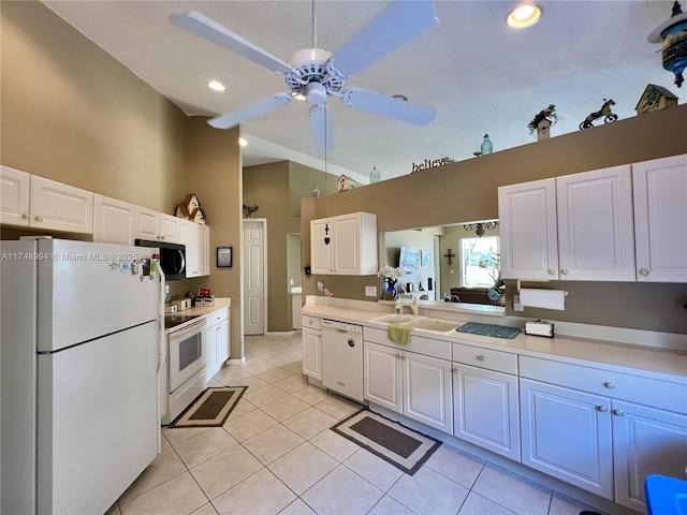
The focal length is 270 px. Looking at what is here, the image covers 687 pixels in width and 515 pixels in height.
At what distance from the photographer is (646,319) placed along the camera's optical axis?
184cm

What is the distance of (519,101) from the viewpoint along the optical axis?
3.10 metres

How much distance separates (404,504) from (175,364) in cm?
229

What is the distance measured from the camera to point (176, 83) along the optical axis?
310 cm

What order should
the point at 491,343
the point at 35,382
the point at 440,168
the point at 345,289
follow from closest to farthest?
the point at 35,382 → the point at 491,343 → the point at 440,168 → the point at 345,289

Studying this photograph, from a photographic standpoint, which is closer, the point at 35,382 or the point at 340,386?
the point at 35,382

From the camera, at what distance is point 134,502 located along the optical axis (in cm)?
176

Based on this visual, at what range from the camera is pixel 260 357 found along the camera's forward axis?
438 centimetres

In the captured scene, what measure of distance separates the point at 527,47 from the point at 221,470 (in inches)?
165

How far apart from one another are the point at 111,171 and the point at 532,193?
3845 millimetres

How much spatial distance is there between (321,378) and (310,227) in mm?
1929

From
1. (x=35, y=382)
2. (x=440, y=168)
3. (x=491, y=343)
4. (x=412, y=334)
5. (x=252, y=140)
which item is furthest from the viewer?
(x=252, y=140)

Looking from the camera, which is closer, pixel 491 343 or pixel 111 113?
pixel 491 343

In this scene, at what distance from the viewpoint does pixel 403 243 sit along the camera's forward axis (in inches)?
187

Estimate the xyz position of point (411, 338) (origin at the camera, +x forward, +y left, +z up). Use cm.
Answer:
(240, -60, -72)

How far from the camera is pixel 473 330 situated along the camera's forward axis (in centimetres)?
226

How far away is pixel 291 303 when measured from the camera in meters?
5.66

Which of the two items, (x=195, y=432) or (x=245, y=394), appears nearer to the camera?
(x=195, y=432)

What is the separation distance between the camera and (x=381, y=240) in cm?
342

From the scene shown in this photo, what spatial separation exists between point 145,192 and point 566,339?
439 cm

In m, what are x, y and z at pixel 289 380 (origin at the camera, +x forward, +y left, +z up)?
(3.55, 0.71, -1.61)

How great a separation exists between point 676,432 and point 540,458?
2.33 feet

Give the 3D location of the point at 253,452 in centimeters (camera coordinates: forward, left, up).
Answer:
(222, 73, -160)
